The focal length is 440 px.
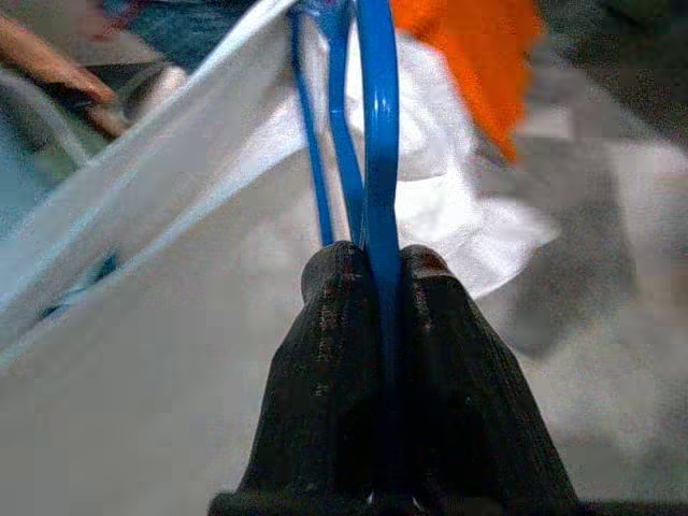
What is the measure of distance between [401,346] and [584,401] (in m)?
0.68

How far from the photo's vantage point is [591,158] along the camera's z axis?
83.1 centimetres

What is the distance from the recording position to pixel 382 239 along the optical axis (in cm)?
8.1

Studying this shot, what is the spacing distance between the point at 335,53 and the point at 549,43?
42.96 inches

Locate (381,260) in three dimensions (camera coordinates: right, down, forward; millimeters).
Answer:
(7, 1, 80)

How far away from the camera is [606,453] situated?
58.9cm

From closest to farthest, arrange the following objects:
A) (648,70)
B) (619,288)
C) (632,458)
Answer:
(632,458) < (619,288) < (648,70)

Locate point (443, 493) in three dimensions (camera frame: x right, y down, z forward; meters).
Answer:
(0.014, 0.033, 0.060)

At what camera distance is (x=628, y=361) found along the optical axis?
0.63m

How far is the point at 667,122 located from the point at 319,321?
97.5cm

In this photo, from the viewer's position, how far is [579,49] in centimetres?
95.6

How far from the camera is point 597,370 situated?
644 mm

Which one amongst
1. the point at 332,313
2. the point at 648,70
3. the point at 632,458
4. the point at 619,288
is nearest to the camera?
the point at 332,313

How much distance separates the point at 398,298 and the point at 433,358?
18mm

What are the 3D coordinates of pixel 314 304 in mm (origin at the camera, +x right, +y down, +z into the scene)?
(-5, 8, 71)

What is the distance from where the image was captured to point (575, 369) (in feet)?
2.16

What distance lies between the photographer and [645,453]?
0.57m

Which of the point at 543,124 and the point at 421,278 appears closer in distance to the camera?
the point at 421,278

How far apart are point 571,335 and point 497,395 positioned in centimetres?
71.8

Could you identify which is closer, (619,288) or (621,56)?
(619,288)

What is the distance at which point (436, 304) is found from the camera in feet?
0.23
